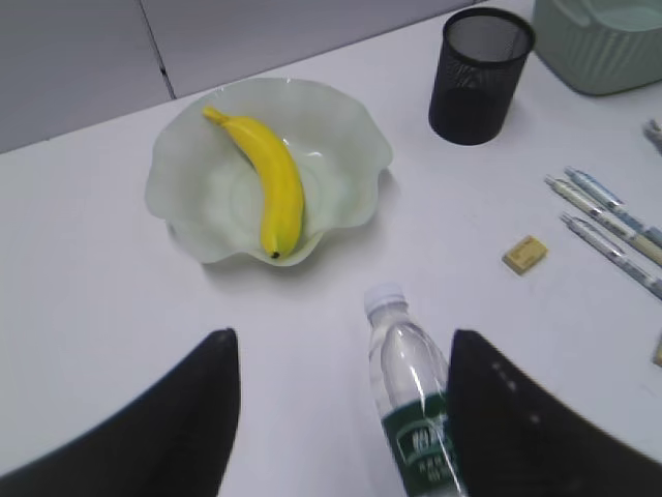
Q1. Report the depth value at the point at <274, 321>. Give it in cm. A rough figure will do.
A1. 42 cm

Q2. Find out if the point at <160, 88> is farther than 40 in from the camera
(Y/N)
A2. N

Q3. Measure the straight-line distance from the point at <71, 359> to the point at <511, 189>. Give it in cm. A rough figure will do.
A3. 41 cm

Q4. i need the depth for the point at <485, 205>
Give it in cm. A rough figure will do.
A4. 47 cm

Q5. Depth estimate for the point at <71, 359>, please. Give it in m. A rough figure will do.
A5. 0.41 m

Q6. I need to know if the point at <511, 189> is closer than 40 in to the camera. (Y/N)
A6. Y

